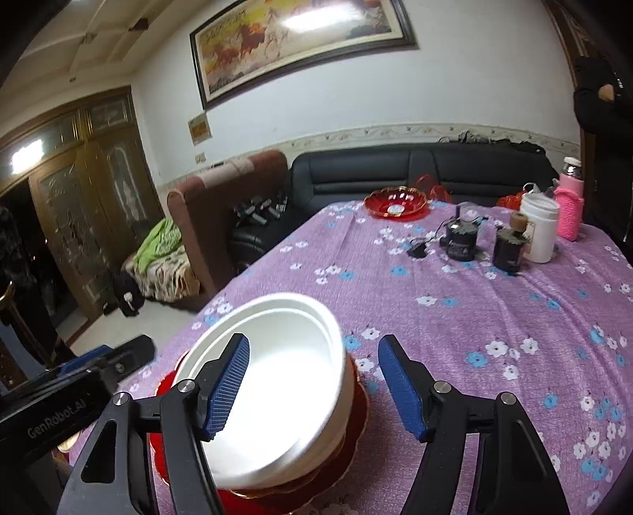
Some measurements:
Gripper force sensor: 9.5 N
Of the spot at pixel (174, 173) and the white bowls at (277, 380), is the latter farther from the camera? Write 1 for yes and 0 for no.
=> 0
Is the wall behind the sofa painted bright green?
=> No, it's white.
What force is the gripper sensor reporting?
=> 9.5 N
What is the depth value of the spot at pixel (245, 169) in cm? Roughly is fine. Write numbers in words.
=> One hundred forty centimetres
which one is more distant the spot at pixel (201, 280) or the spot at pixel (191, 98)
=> The spot at pixel (191, 98)
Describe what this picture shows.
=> A gripper with blue pads is held near a white bowl on a table with a purple floral cloth, with a dark sofa, a framed picture and wooden doors in the room behind.
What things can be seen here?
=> Gripper, white bowl, red dishes, floral tablecloth, pink bottle, sofa, framed picture, wooden doors.
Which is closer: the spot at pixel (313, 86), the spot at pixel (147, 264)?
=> The spot at pixel (313, 86)
